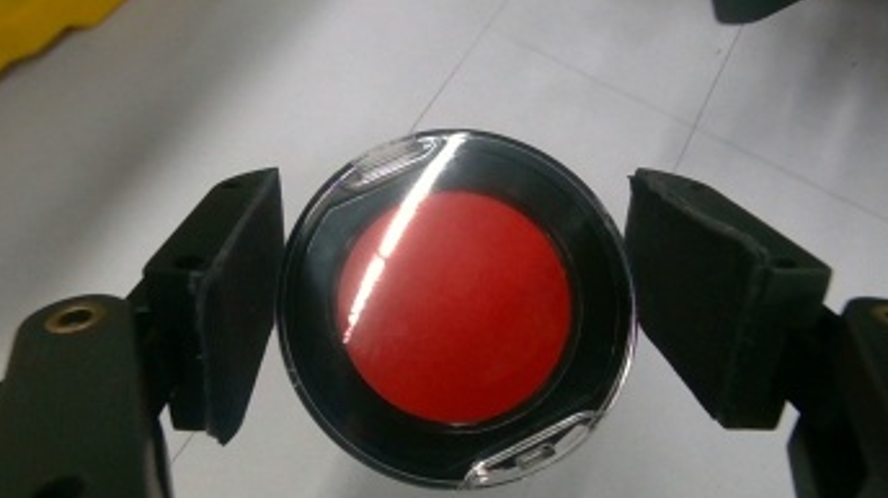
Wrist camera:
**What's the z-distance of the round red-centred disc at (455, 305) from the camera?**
8.9 cm

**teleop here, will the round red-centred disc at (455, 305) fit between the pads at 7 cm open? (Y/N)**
Y

